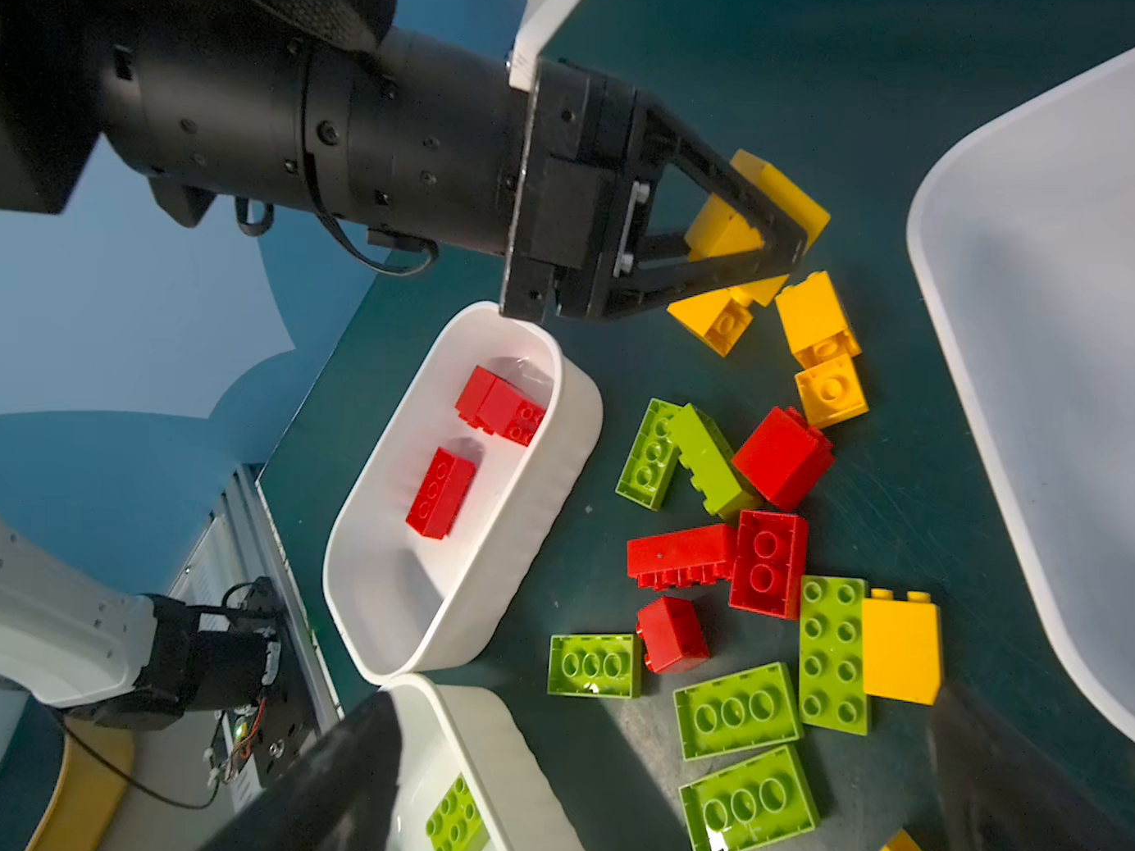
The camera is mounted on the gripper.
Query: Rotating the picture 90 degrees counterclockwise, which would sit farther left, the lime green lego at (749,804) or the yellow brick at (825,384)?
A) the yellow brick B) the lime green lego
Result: A
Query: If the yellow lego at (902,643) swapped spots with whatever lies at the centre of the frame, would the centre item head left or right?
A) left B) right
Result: B
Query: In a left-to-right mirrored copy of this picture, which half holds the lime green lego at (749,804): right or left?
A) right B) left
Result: B
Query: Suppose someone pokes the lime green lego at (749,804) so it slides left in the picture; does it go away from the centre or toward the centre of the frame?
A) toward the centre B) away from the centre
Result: A
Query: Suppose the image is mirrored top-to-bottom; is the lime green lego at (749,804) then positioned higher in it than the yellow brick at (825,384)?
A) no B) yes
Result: B
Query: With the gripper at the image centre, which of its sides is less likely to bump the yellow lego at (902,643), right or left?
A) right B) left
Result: B
